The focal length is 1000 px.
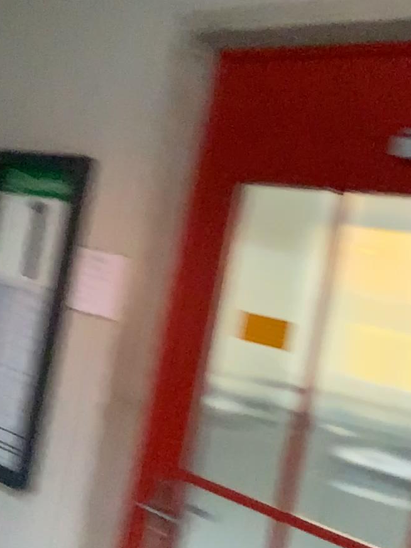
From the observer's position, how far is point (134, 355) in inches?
119

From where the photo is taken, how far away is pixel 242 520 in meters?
2.83

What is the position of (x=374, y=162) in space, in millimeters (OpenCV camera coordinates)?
(435, -289, 2617)

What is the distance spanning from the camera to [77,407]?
3.17 meters

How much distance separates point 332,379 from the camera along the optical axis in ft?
8.59

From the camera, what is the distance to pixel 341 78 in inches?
108

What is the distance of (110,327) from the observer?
10.2 feet

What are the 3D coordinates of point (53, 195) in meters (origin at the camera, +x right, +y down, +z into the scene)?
(-0.52, -0.27, 3.39)

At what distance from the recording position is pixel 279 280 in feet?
10.4

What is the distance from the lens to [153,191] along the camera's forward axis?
10.1 ft

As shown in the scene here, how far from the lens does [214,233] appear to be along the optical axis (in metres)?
2.97
